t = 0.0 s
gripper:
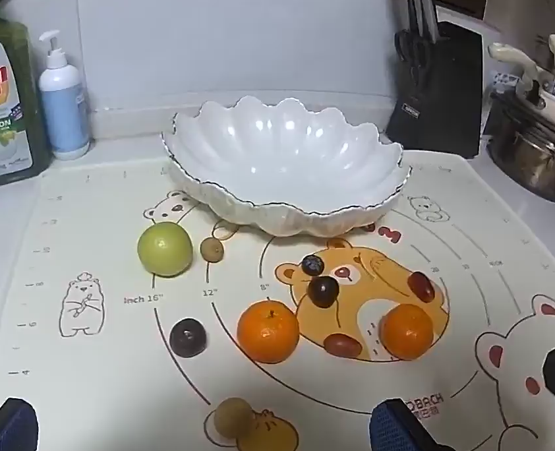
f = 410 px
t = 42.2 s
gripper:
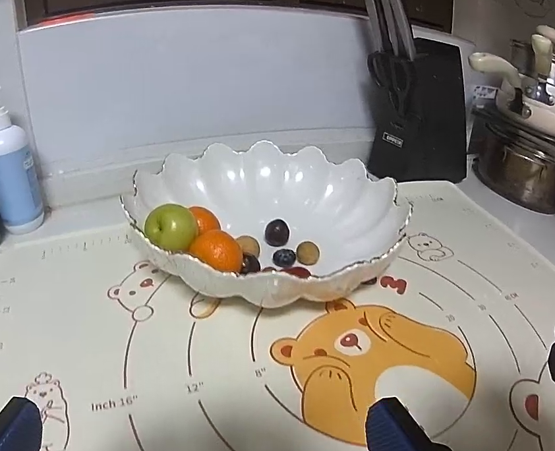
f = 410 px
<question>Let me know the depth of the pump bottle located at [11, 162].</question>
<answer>15.3 inches.</answer>
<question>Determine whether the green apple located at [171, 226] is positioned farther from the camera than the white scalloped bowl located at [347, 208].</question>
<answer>Nope.</answer>
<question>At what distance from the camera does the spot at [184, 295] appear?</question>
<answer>14.0 inches.</answer>
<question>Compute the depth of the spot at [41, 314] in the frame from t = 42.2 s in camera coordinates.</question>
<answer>12.4 inches.</answer>
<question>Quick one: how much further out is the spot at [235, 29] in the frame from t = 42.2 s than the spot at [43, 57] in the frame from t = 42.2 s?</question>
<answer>3.8 inches.</answer>
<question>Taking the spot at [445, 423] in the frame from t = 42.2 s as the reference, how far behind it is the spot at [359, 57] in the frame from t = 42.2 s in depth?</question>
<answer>13.9 inches.</answer>
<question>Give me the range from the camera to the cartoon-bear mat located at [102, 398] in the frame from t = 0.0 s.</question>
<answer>9.8 inches.</answer>
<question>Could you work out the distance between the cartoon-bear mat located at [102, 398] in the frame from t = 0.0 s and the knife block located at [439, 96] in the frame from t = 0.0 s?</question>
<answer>24.2 inches.</answer>
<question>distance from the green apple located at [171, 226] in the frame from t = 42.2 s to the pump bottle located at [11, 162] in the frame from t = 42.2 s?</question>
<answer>9.0 inches.</answer>
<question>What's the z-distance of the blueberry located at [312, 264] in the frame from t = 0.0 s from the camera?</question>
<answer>14.9 inches.</answer>
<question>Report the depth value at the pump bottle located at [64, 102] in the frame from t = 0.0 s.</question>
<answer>18.2 inches.</answer>
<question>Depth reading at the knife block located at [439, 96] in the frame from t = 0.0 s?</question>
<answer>23.3 inches.</answer>
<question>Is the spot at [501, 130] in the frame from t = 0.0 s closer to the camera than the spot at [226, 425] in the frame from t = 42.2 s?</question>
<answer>Nope.</answer>
